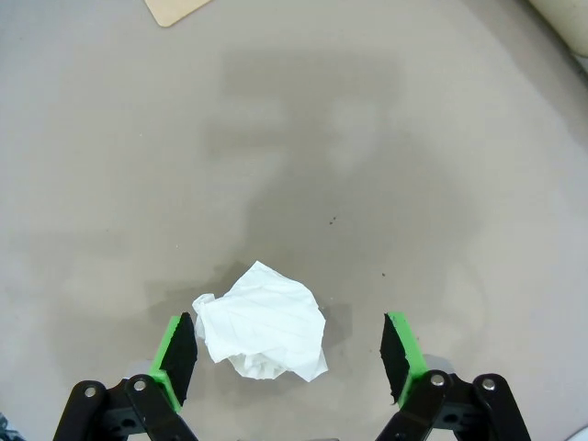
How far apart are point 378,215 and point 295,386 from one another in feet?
0.343

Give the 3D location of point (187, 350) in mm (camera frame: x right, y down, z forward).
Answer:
(-44, 50, 128)

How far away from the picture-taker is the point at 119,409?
0.079 metres

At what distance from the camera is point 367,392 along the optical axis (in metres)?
0.176

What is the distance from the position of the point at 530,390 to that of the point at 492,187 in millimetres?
163

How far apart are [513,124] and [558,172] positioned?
0.140 feet

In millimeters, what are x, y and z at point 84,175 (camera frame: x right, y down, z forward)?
(-105, -27, 144)

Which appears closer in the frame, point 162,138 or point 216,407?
point 162,138

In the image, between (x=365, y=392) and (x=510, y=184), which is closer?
(x=510, y=184)

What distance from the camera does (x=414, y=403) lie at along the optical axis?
79 mm

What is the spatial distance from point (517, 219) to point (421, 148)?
6.9 centimetres

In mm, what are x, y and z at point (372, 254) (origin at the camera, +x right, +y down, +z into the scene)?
(37, 12, 154)

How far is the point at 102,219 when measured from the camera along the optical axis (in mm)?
150

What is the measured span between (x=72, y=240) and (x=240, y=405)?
0.134 metres

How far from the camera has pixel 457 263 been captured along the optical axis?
15.6cm

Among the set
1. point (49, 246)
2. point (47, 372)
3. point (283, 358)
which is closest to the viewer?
point (283, 358)

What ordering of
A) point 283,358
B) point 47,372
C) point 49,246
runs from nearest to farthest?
point 283,358 < point 49,246 < point 47,372

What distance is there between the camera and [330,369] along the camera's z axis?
17.1cm

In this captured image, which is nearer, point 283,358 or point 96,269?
point 283,358

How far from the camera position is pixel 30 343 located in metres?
0.171

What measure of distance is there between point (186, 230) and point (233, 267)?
28 mm

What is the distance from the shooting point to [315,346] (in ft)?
0.433

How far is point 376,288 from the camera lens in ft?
0.521
